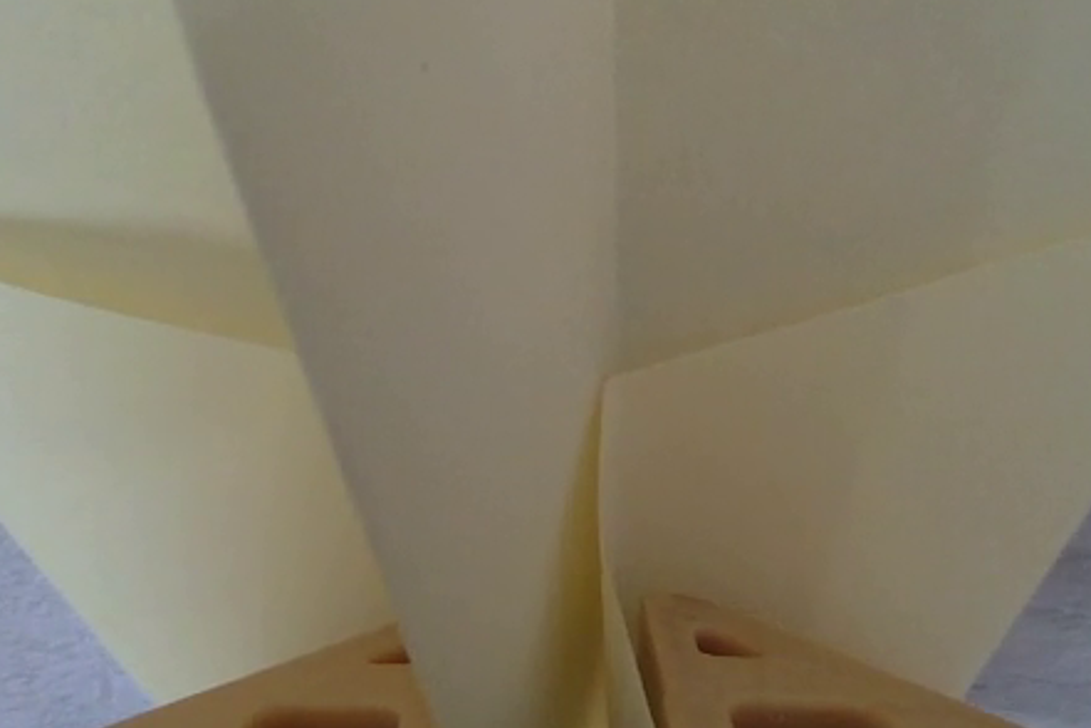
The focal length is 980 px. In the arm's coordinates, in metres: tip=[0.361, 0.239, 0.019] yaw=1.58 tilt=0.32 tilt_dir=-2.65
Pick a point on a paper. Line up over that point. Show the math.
Paper: pixel (797, 73)
Going straight down, the gripper lands at: (570, 642)
Gap right in the picture ≈ 0.020 m
Gap up in the picture ≈ 0.053 m
Picture right, in the arm's axes = (cos(yaw), sin(yaw)) = (cos(1.58), sin(1.58)) = (-0.009, 1.000)
Picture up, in the arm's axes = (-sin(yaw), cos(yaw)) = (-1.000, -0.009)
Move = gap right × picture right + gap up × picture up = 0.020 × (-0.009, 1.000) + 0.053 × (-1.000, -0.009) = (-0.053, 0.020) m
New position = tip + move = (0.361, 0.239) + (-0.053, 0.020) = (0.308, 0.259) m
Distance to move = √((-0.053)² + 0.020²) = 0.057 m
Lined up to begin with (within 0.02 m)? 0.057 ≥ 0.02, so no
